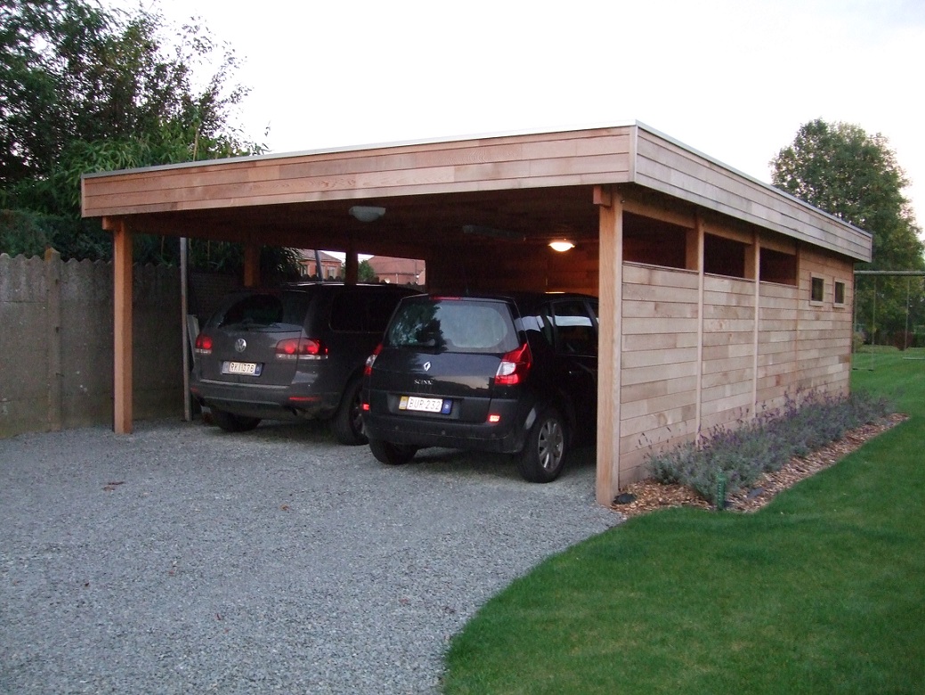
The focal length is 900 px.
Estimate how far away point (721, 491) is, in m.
6.848
